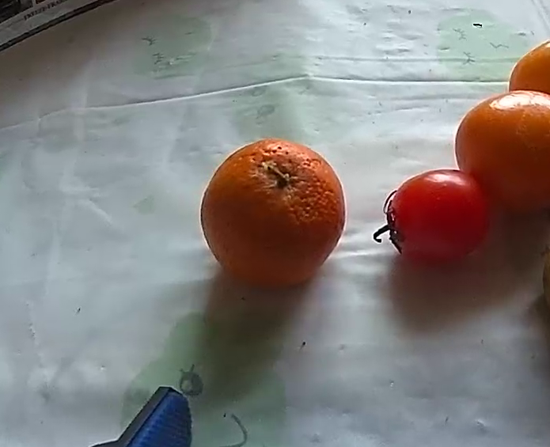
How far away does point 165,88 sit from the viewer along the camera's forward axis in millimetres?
213

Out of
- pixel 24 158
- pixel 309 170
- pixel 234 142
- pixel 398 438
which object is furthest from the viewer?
pixel 24 158

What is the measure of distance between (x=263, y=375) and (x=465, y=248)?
0.204ft

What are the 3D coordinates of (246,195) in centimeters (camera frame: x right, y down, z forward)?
(-0.7, -0.7, 11.9)

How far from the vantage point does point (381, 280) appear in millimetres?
131

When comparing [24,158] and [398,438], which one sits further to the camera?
[24,158]

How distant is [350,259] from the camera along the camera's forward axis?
0.137m

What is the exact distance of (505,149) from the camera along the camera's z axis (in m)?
0.121

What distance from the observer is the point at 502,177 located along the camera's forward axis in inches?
4.84

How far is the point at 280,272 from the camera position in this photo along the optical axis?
0.123 meters

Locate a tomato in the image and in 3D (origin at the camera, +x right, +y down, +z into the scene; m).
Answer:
(440, 216), at (0.042, -0.002, 0.119)

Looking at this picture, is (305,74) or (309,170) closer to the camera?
(309,170)

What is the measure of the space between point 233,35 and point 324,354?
0.174 metres

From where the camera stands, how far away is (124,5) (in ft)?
0.970

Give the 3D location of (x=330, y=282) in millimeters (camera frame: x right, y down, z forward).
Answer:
(15, 16, 133)

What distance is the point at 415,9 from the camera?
22.5cm

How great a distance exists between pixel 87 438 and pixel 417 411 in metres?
0.088

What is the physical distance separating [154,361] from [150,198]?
0.061 m
